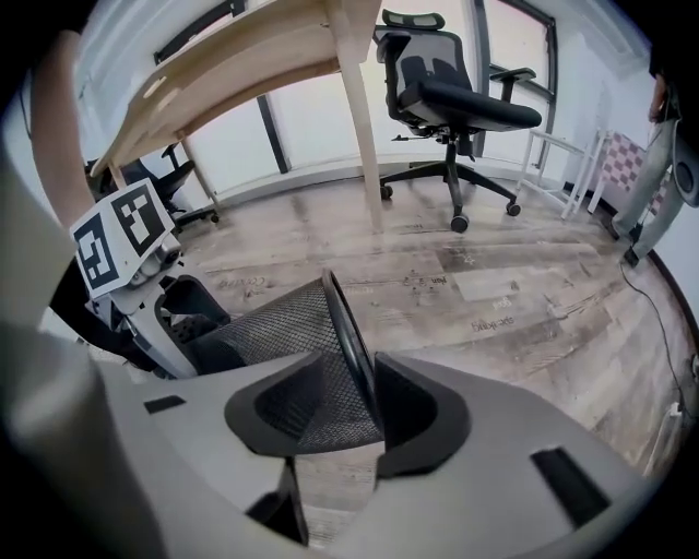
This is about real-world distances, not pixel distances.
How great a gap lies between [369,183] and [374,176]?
2.7cm

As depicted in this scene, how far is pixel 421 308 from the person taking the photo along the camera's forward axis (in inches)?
14.24

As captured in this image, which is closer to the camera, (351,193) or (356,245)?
(356,245)

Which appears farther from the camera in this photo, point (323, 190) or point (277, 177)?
point (277, 177)

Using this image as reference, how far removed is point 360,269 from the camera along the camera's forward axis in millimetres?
469

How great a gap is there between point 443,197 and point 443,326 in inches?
27.07

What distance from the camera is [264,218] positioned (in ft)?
2.648

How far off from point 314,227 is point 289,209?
0.973 ft

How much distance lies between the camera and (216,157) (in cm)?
105.8

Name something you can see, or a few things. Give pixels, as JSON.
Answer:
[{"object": "black office chair", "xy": [458, 98]}, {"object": "wooden table leg", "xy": [360, 110]}, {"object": "wastebasket", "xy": [284, 328]}]

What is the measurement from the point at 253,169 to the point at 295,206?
86.4cm

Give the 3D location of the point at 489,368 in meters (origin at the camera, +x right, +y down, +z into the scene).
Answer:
(0.275, 0.183, 0.245)

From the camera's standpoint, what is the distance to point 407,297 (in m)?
0.386

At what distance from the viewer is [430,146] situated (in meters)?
1.092

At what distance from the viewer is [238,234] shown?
0.752m

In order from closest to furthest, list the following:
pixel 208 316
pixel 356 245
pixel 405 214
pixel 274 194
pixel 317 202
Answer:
pixel 208 316
pixel 356 245
pixel 405 214
pixel 317 202
pixel 274 194

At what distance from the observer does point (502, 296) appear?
33.8cm

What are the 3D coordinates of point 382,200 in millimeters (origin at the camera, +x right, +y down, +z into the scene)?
(153, -362, 743)
